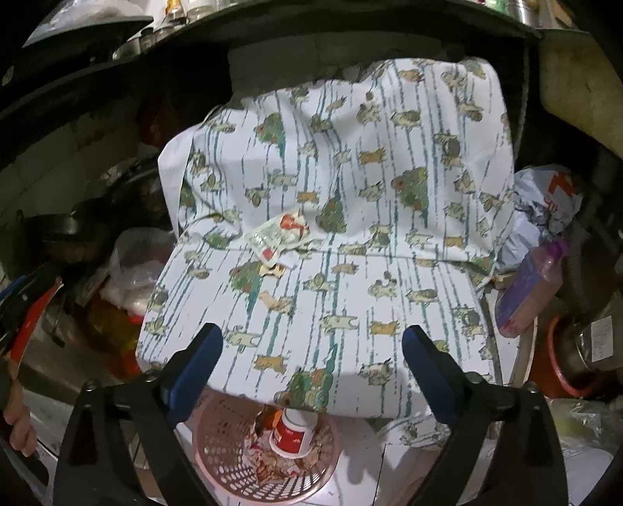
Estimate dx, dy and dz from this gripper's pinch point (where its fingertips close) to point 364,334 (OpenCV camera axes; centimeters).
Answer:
(7.2, 6.5, 17.9)

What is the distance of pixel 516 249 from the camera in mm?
390

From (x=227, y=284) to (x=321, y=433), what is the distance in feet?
1.057

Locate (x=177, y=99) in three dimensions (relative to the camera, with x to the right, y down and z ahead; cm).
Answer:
(-32.6, -39.4, 42.1)

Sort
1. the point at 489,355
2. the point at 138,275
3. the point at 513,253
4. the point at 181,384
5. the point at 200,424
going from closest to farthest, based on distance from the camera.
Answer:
1. the point at 181,384
2. the point at 489,355
3. the point at 200,424
4. the point at 513,253
5. the point at 138,275

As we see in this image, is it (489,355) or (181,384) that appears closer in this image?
(181,384)

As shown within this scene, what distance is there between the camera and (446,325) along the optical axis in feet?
0.983

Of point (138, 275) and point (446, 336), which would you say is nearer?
point (446, 336)

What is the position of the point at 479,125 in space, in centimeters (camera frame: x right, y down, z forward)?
(27.4, -21.7, 26.9)

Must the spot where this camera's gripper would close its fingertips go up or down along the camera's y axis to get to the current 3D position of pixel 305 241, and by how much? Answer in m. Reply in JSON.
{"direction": "up", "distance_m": 0.069}

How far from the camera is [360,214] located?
1.383 ft

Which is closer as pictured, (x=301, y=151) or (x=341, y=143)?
(x=341, y=143)

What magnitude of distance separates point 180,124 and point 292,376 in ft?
1.944

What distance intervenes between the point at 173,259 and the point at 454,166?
539 mm

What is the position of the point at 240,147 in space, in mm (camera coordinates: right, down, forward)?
(-137, -217, 414)

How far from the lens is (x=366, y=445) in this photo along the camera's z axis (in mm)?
433

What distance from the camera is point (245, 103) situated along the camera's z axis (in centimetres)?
43.5

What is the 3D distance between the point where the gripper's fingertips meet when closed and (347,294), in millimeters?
240

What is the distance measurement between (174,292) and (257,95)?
43.4cm

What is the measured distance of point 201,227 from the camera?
18.22 inches

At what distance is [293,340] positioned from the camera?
0.311 m

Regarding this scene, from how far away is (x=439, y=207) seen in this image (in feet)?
1.176

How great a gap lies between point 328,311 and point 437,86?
1.267 ft

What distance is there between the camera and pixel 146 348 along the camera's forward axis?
0.300 meters

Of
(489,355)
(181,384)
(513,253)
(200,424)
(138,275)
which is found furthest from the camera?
(138,275)

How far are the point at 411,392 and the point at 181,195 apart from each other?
1.762ft

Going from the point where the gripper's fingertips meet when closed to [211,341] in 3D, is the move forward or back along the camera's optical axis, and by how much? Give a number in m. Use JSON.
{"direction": "back", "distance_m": 0.031}
